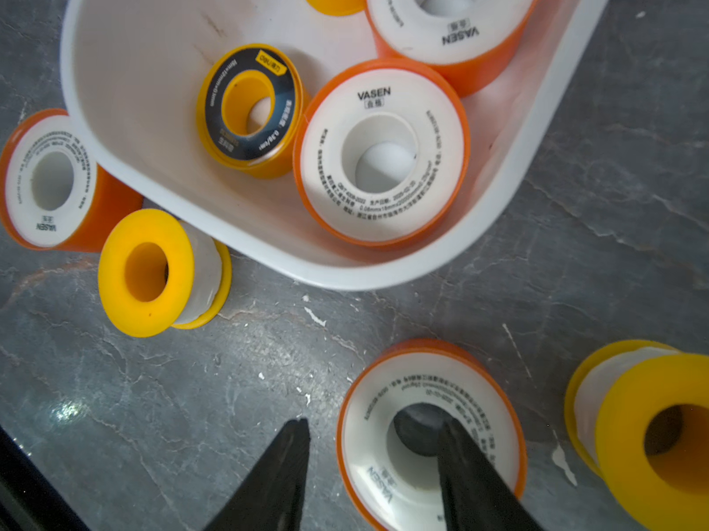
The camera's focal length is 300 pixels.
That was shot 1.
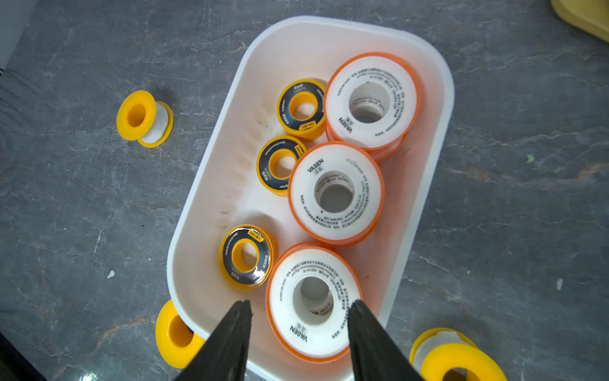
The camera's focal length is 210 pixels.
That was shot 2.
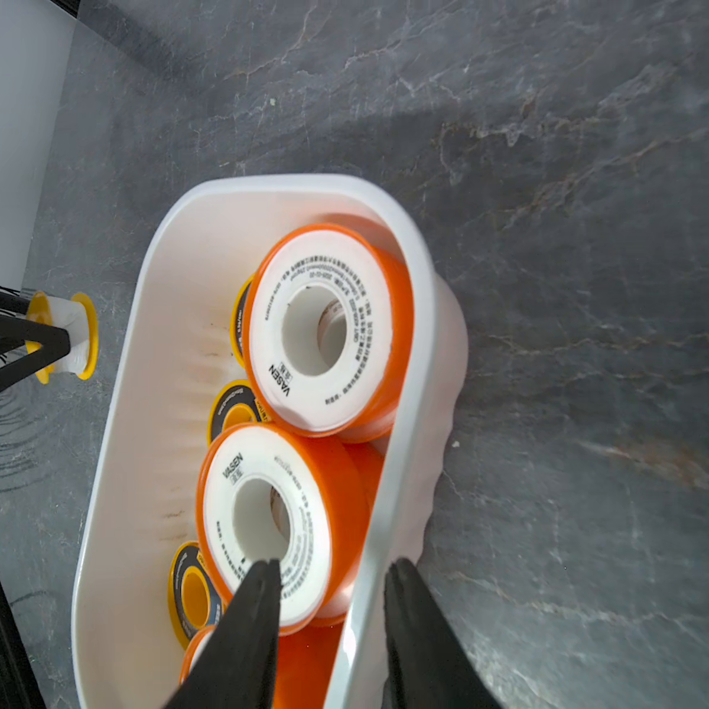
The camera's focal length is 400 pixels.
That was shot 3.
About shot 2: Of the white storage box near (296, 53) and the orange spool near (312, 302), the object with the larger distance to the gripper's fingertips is the white storage box.
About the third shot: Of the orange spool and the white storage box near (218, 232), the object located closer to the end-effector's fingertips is the orange spool.
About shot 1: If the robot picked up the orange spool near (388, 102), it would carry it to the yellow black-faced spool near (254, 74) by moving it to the left in the frame.
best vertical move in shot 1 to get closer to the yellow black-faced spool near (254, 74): up
